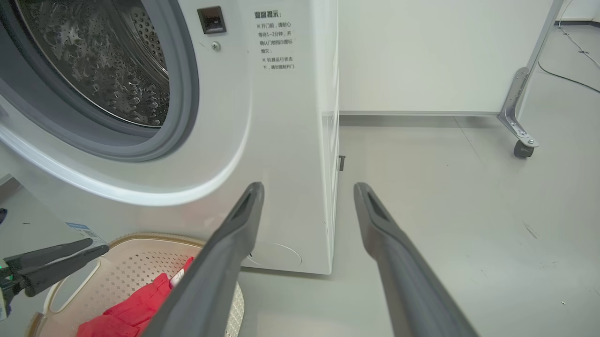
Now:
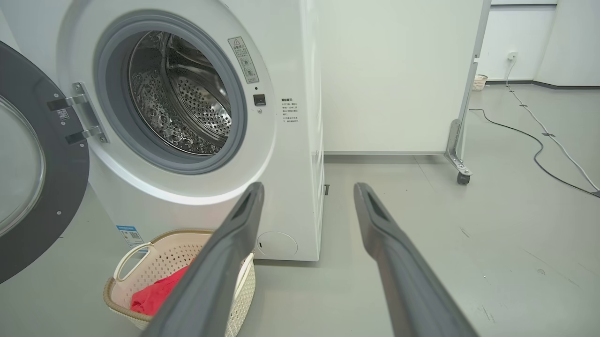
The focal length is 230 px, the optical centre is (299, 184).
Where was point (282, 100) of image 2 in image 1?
[257, 16]
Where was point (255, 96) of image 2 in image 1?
[202, 13]
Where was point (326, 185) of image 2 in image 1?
[341, 157]
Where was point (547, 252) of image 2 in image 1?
out of view
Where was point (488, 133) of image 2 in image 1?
[546, 87]
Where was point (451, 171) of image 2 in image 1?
[506, 139]
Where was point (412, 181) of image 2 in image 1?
[453, 152]
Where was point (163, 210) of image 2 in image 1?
[111, 210]
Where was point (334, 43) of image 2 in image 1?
out of view
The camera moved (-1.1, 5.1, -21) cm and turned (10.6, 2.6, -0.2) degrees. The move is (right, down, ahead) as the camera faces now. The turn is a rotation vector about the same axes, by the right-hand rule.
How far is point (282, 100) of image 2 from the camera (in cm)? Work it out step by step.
In image 1: (257, 16)
Lens distortion: small
Without the rotation = (257, 16) rotated by (-10.6, -2.6, 0.2) degrees = (252, 73)
Parallax in x = 252 - 282 = -30 px
Pixels from centre = 252 - 299 = -47 px
Depth = (focal length × move right - pixels from centre × move ahead) / parallax = (230 × (-1.1) - (-47) × (-21)) / (-30) = (-253 - 987) / (-30) = -1240 / (-30) = 41.3 cm
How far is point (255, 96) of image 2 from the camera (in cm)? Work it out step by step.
In image 1: (202, 13)
Lens distortion: small
Without the rotation = (202, 13) rotated by (-10.6, -2.6, 0.2) degrees = (201, 69)
Parallax in x = 201 - 255 = -54 px
Pixels from centre = 201 - 299 = -98 px
Depth = (focal length × move right - pixels from centre × move ahead) / parallax = (230 × (-1.1) - (-98) × (-21)) / (-54) = (-253 - 2058) / (-54) = -2311 / (-54) = 42.8 cm
